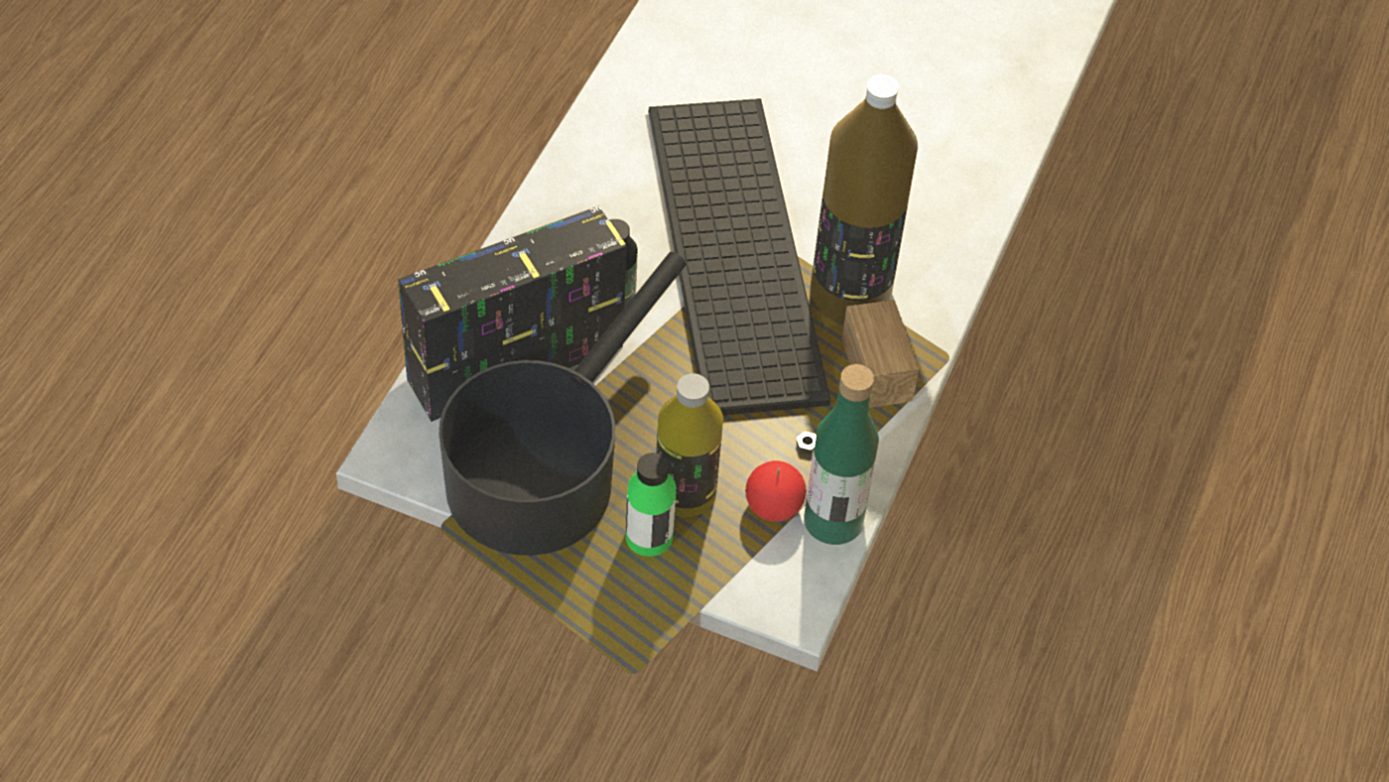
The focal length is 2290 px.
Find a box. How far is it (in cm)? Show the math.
Position in the image: (512, 305)
Edges: (404, 354), (625, 272)
Size in the image = sqrt((625 - 404)^2 + (354 - 272)^2) = 236 px
Physical size: about 23.4 cm
Distance = focal length * physical size / size in the image = 2290 * 23.4 / 236 = 227.1 cm
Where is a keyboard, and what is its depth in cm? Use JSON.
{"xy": [737, 257], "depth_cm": 245.5}
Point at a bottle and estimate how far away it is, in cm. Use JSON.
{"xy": [650, 506], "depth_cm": 216.8}
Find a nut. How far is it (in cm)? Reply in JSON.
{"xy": [803, 447], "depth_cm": 231.1}
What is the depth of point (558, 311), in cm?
228.7
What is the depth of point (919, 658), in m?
3.055
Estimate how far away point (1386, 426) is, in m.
3.330
